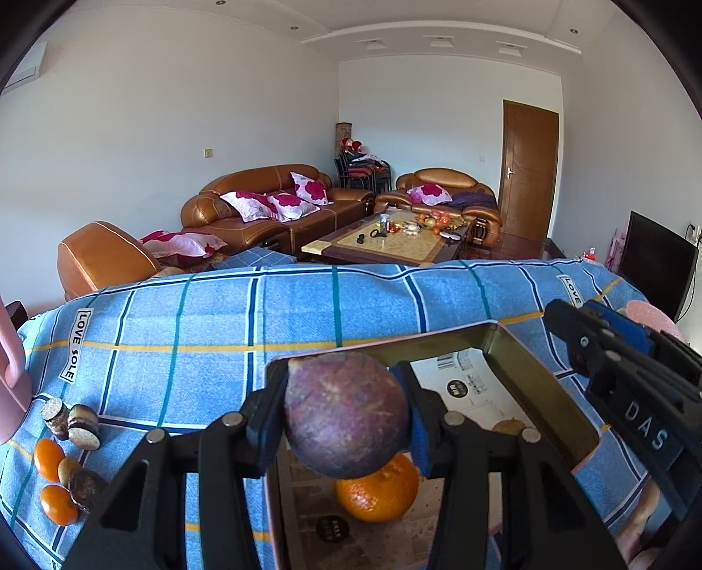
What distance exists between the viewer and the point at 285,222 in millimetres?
2105

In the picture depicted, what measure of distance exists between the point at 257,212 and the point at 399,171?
8.854ft

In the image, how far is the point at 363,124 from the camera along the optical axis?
3.62 metres

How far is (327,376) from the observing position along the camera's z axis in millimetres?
83

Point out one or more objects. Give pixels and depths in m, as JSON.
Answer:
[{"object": "blue checked cloth", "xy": [220, 325], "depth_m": 0.232}, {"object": "pink-rimmed tray", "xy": [544, 386], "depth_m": 0.155}, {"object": "small brown fruit", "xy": [507, 426], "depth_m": 0.145}, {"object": "round purple fruit", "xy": [345, 415], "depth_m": 0.074}, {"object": "orange", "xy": [377, 491], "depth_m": 0.109}]

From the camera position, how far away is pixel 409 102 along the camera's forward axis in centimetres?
318.4

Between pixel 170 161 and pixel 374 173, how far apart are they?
2.65 m

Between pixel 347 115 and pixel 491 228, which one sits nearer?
pixel 491 228

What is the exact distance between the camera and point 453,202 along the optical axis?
2.92 m

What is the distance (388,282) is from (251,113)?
3.10 meters

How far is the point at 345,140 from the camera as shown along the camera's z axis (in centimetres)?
349.0

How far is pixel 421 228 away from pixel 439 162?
96.47 inches

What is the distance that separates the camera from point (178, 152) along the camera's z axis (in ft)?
5.89

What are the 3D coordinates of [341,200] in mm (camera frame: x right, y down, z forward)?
(-27, -1184, 3049)

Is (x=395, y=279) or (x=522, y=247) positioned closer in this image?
(x=395, y=279)

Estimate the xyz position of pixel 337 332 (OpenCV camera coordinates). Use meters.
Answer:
(-0.005, 0.028, 0.235)

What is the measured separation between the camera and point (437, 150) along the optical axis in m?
3.38

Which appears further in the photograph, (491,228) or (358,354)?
(491,228)
